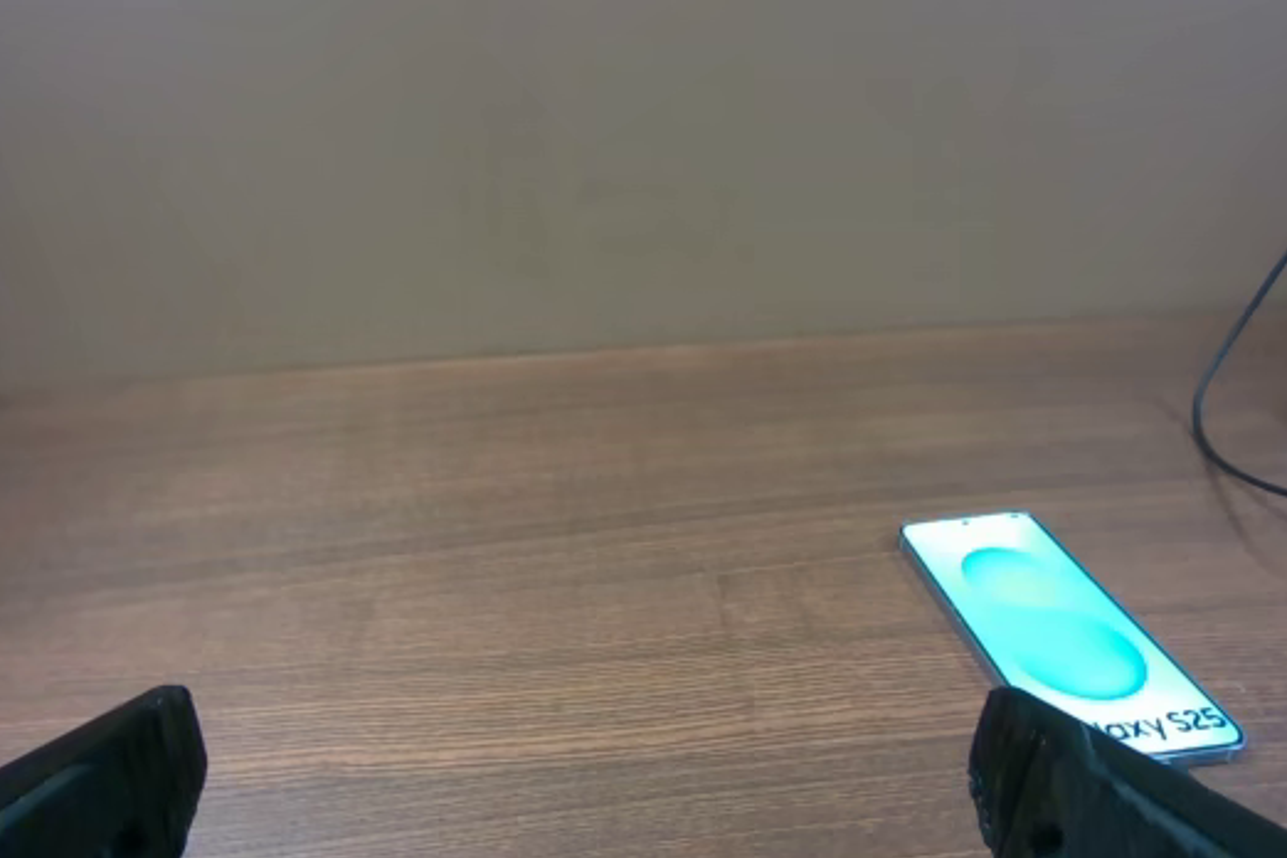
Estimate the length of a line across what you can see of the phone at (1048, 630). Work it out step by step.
Real span ≈ 14.0 cm
Endpoints: (940, 521), (1175, 760)
Span in pixels = √((1175 - 940)² + (760 - 521)²) = 335 px
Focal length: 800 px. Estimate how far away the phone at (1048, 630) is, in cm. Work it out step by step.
Depth = focal length · real span / span in pixels = 800 · 14.0 / 335 = 33.4 cm
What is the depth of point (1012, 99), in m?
0.554
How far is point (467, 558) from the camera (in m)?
0.402
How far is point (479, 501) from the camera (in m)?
0.446
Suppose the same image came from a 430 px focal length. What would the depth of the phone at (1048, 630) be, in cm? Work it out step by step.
Depth = focal length · real span / span in pixels = 430 · 14.0 / 335 = 18.0 cm
